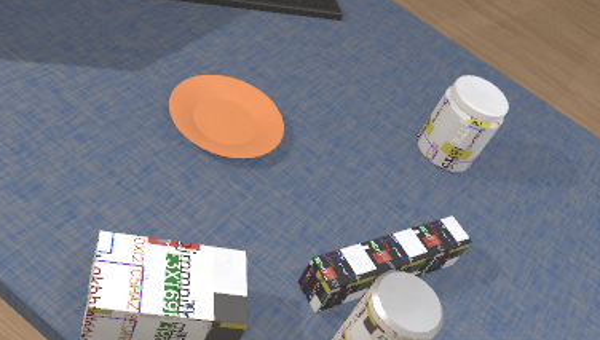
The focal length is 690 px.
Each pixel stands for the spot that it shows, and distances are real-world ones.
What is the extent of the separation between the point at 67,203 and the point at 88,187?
30mm

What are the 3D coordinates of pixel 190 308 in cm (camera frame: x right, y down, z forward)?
(-9.2, 11.6, 57.7)

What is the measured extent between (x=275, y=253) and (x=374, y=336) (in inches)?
7.10

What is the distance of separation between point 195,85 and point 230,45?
0.407 feet

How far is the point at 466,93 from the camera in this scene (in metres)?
0.853

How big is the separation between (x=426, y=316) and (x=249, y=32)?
1.773 ft

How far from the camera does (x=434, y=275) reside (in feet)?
2.553

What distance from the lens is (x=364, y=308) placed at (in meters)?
0.582

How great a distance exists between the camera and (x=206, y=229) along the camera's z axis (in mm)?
713

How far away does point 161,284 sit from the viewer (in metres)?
0.583

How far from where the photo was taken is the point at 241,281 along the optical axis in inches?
24.11

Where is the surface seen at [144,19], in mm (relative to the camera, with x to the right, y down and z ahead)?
(-207, -200, 912)

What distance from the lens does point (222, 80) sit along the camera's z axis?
861 mm

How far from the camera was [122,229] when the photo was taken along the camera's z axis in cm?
67.8

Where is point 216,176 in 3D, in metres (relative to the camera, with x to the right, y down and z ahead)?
(-0.093, 0.007, 0.767)

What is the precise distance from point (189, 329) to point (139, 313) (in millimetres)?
48

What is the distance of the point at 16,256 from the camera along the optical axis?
620 mm
